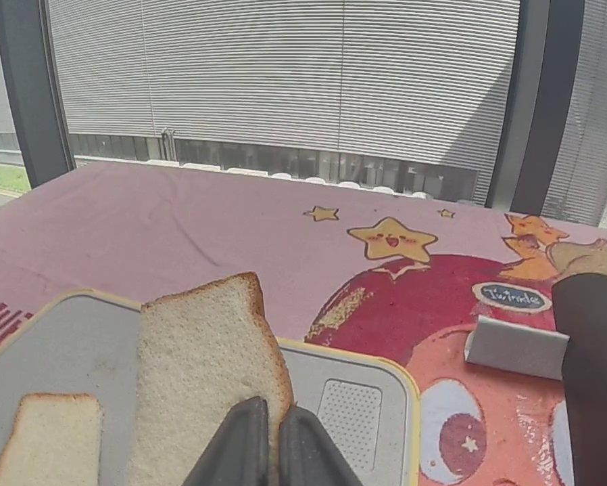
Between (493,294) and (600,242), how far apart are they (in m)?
0.202

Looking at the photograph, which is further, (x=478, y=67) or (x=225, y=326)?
(x=478, y=67)

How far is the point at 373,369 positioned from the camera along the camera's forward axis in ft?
0.638

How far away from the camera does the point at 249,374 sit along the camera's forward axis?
0.097m

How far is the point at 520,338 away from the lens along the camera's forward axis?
0.186 metres

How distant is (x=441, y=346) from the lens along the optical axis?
0.700 ft

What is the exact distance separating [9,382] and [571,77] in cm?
79.7

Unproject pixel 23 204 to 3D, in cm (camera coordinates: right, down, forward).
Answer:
(-36.4, -4.8, 37.8)

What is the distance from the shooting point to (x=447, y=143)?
696mm

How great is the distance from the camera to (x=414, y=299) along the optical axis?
0.253 metres

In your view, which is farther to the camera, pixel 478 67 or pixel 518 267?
pixel 478 67

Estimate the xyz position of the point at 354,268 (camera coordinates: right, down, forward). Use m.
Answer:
(0.041, 0.021, 0.284)

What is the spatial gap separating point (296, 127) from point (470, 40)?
406mm

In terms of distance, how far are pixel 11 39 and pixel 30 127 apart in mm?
303

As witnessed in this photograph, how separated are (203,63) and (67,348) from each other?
73.8 cm

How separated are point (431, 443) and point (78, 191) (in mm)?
470

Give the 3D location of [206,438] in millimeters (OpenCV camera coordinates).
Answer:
(-25, 52, 85)

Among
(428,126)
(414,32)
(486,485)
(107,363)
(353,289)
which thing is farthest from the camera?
(428,126)

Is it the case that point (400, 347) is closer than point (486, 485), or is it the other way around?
point (486, 485)

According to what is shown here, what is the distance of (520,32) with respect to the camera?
585mm

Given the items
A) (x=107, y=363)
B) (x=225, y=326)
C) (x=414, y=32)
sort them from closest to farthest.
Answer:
(x=225, y=326)
(x=107, y=363)
(x=414, y=32)

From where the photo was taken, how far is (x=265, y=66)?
0.709 metres

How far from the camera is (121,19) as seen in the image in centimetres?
73.6
